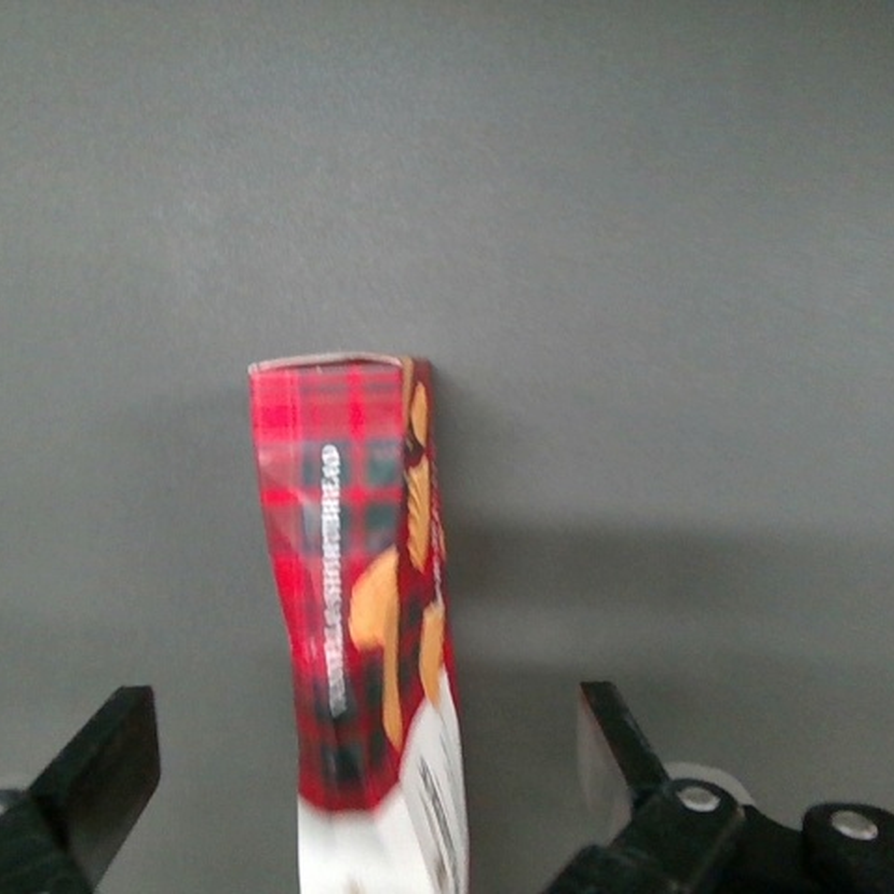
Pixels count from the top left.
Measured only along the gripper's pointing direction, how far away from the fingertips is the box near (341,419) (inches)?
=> 0.7 inches.
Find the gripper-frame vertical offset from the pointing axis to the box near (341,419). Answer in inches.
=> Up by 2.3 inches.
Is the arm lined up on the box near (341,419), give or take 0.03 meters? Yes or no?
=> No.
